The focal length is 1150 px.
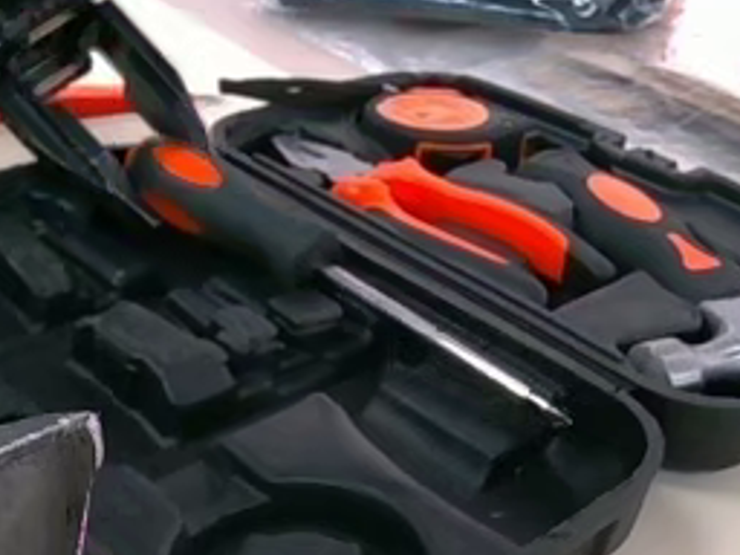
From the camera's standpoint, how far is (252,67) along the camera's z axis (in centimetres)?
61.4

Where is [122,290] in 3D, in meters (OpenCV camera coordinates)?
(-0.078, 0.004, 0.370)

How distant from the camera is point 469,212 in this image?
413 mm

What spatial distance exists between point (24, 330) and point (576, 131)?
24.7cm

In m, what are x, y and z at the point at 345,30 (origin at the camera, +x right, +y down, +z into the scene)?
(-0.013, -0.140, 0.678)

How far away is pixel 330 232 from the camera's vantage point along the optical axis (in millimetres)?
361

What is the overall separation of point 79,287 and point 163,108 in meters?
0.071

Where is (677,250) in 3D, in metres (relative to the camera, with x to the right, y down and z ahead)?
(0.104, -0.009, 0.387)

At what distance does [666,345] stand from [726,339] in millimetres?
25

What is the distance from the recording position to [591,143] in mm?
476

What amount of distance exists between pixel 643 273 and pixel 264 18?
0.376 meters

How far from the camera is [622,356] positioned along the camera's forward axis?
0.327m

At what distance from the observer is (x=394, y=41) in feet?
2.175

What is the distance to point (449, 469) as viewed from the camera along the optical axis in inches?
11.67

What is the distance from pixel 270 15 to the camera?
693 mm

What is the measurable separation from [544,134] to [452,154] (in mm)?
50

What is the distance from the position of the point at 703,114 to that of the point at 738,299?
211 mm

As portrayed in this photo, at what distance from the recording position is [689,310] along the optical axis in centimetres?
36.0
